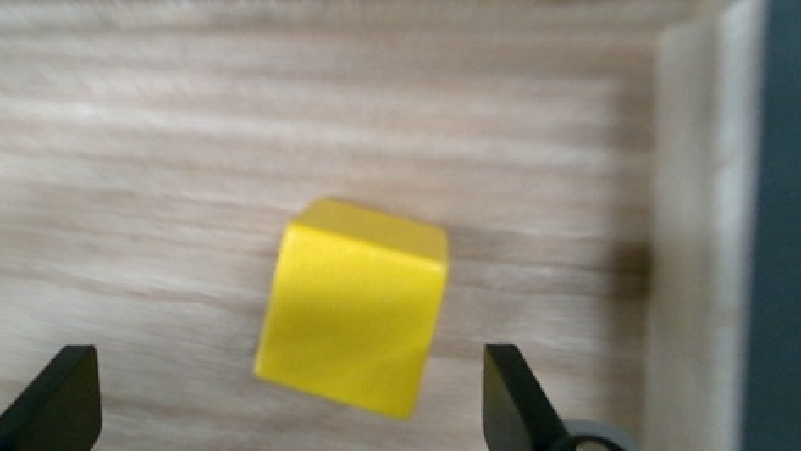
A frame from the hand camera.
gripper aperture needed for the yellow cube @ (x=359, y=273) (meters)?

0.049m

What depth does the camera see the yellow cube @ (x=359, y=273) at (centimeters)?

19.0cm

